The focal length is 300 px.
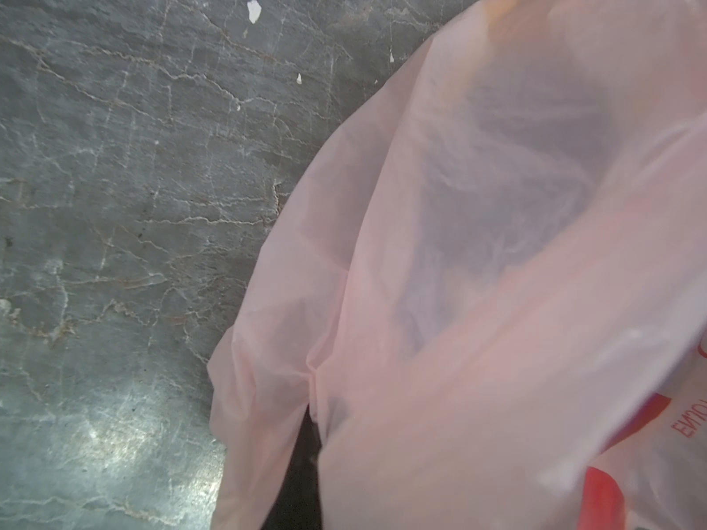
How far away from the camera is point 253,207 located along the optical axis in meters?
0.127

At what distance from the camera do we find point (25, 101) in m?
0.096

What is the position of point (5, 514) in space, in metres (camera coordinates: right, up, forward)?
(-0.118, -0.079, 0.094)

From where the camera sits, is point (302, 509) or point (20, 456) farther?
point (20, 456)

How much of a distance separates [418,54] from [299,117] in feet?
0.249

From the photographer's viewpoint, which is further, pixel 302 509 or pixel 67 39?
pixel 67 39

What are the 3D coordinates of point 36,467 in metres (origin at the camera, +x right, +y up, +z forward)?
(-0.111, -0.066, 0.097)

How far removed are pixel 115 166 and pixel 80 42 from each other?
47 millimetres

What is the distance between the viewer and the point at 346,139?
0.466 feet

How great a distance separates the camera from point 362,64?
0.148m

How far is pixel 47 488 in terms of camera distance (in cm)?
9.8

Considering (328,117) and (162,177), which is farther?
(328,117)

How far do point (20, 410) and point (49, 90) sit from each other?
0.109m

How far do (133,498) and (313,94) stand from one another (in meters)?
0.174

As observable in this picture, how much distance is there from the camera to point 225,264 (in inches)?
4.81

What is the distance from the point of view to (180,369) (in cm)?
11.5

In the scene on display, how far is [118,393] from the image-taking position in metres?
0.107

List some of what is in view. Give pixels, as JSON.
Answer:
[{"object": "bag", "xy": [477, 274]}]
